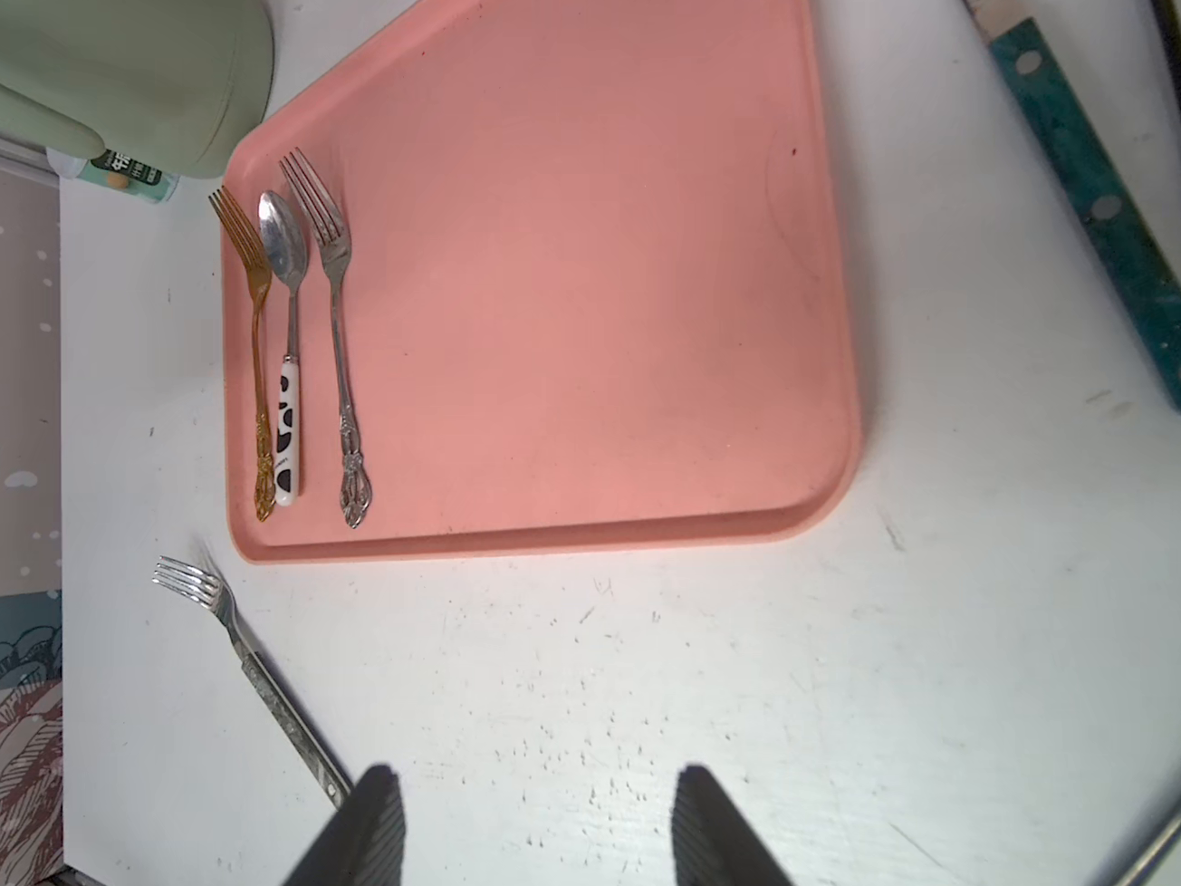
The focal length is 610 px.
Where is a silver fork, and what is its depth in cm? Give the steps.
Position in the image: (317, 201)
Edge pixels: (308, 160), (370, 505)
Apparent size = √((370 − 308)² + (505 − 160)²) = 351 px
True size ≈ 20.7 cm
Distance = focal length × true size / apparent size = 610 × 20.7 / 351 = 36.0 cm
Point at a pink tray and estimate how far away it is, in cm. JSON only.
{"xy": [564, 145], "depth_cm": 27.8}
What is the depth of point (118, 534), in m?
0.531
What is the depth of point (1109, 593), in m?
0.171
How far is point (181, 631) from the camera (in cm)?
46.4
